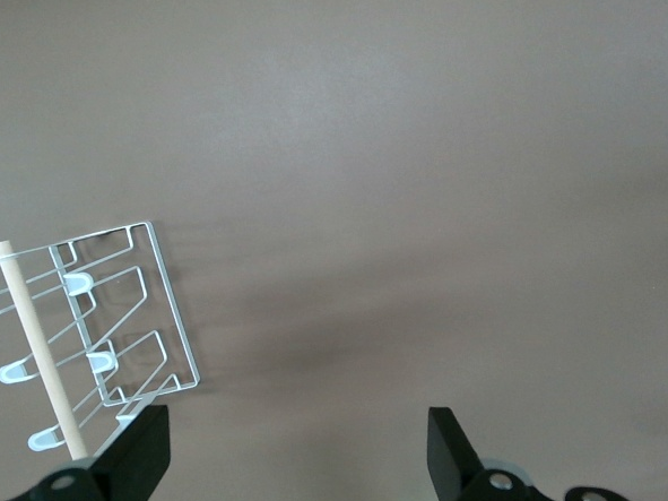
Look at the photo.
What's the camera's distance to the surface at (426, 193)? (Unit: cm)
It's roughly 55 centimeters from the lens.

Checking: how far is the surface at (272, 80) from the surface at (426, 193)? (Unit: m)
~0.23 meters

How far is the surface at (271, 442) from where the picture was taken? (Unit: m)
0.61 meters or so.

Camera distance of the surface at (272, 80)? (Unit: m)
About 0.53 meters.

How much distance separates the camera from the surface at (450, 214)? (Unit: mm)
Approximately 556 millimeters.

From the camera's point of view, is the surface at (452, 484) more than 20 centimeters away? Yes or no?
no

